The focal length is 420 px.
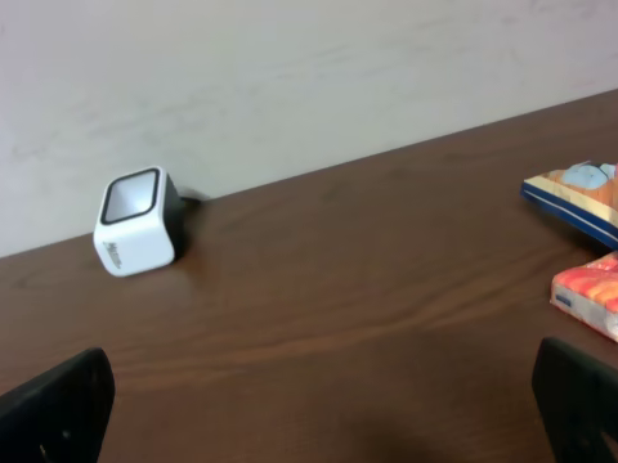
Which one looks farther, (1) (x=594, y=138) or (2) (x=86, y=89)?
(2) (x=86, y=89)

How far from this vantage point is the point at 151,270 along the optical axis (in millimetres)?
503

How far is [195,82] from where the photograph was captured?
0.54m

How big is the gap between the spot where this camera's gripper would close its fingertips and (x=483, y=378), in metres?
0.21

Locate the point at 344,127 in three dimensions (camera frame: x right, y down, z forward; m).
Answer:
(0.050, -0.145, 0.584)

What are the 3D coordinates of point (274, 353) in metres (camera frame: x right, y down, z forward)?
(-0.027, 0.098, 0.338)

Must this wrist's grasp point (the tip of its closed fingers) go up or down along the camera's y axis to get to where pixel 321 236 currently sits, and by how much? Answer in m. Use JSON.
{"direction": "up", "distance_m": 0.030}

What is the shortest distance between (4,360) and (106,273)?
14.0 cm

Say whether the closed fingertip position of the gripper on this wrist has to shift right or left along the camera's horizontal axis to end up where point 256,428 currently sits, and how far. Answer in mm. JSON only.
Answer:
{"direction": "left", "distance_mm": 36}

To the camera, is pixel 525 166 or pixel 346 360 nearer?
pixel 346 360

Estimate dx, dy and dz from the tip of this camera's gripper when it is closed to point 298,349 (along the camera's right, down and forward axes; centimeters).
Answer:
(-1.0, 5.9, 23.8)

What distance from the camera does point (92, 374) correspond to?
8.6cm

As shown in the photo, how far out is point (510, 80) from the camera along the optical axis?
1.848ft

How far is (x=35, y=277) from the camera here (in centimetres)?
57.6

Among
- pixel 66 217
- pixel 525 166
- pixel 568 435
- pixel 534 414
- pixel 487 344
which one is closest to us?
pixel 568 435

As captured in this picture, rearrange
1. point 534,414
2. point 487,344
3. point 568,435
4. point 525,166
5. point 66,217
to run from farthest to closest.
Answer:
point 66,217 > point 525,166 > point 487,344 > point 534,414 > point 568,435

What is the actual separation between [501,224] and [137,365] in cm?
35.9

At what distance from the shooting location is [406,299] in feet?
1.14

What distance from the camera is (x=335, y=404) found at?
28.2cm

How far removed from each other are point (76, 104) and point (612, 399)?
634mm

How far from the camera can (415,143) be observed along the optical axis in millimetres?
603

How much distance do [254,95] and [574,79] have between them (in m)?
0.44

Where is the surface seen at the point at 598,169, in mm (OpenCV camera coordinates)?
(222, -48, 314)

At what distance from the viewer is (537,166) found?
463 millimetres

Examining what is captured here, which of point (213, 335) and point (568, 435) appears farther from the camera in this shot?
point (213, 335)

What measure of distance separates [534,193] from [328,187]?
0.870ft

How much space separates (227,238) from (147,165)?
0.602ft
